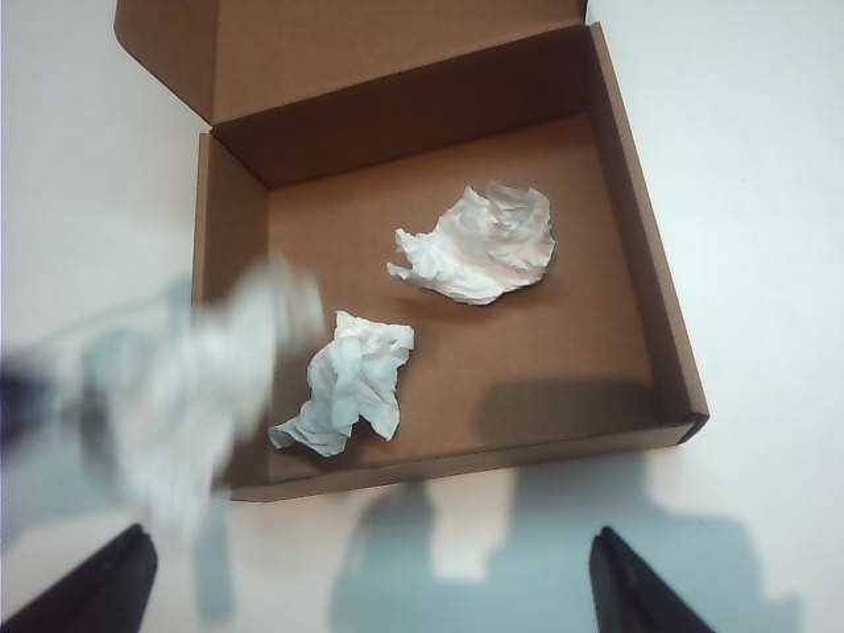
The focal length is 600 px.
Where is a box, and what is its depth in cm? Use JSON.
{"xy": [356, 115], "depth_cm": 30.8}
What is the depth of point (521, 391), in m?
0.284
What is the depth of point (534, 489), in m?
0.269
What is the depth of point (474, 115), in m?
0.318
